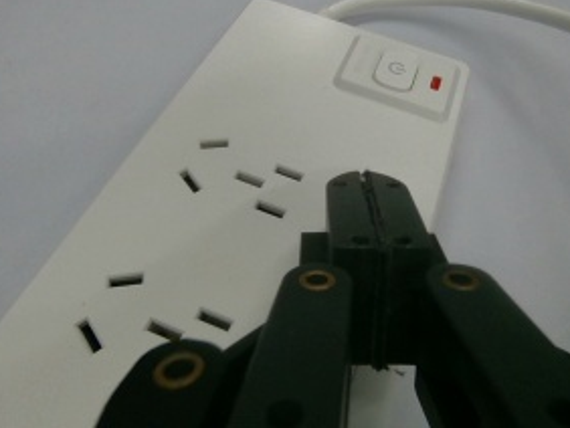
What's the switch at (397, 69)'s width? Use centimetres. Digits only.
1.3

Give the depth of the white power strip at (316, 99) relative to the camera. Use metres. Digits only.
0.138

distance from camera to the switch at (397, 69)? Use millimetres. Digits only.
145

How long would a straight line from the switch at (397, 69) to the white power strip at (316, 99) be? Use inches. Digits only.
1.2

